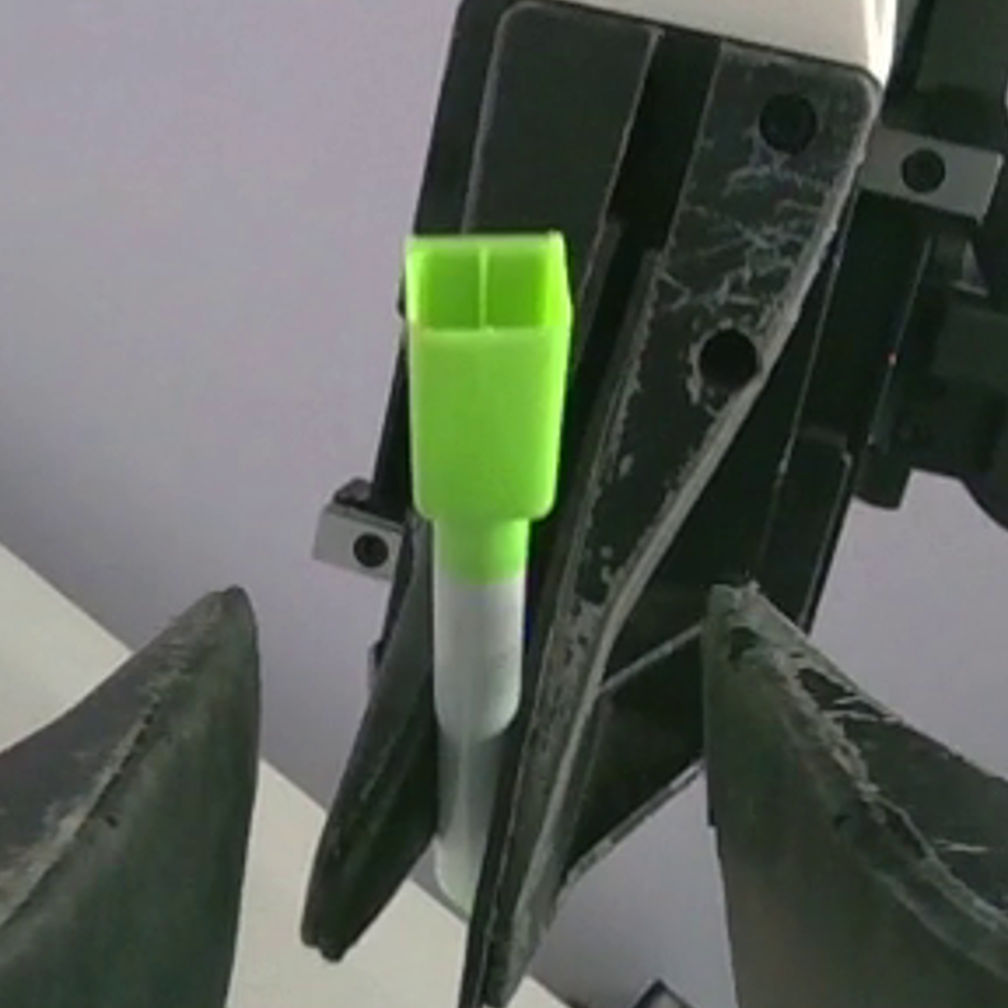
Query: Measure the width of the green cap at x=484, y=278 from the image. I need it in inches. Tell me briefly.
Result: Best guess: 0.5 inches.
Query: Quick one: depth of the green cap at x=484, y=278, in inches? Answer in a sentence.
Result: It's about 4.8 inches away.
